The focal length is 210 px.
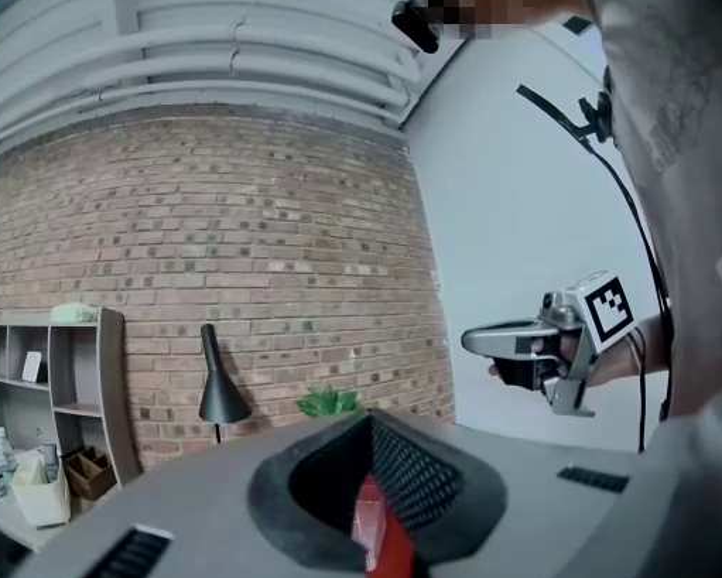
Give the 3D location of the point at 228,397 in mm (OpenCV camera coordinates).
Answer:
(-351, 281, 469)

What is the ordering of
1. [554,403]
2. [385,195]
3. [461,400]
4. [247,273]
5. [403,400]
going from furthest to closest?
[385,195] > [461,400] > [403,400] > [247,273] > [554,403]

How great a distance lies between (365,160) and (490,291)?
1002 millimetres

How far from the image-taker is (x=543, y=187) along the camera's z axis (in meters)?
0.640

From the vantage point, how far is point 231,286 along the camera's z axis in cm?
73.3

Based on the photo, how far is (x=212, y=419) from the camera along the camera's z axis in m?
0.416

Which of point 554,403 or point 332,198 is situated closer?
point 554,403

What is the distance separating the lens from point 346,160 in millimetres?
1122

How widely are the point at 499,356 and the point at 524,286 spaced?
0.718m

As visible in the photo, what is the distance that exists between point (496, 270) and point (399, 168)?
88.3 centimetres

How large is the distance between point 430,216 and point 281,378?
114.3 centimetres

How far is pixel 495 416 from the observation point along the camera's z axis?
2.533 feet

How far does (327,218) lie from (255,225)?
32.1 cm

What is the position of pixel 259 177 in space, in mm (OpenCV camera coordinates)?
(-471, -525, 892)

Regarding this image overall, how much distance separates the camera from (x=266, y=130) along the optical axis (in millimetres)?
980

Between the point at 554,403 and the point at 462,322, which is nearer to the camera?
the point at 554,403

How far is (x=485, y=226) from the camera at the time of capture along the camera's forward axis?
0.894 metres

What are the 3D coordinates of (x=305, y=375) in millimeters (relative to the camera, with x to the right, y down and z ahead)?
(-208, 322, 751)

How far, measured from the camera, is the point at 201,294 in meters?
0.681

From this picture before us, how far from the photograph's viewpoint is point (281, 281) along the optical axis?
2.661 ft

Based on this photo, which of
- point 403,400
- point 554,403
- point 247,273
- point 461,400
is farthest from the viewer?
point 461,400

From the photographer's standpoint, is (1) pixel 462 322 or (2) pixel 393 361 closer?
(2) pixel 393 361

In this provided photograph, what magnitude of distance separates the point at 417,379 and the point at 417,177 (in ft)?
4.039
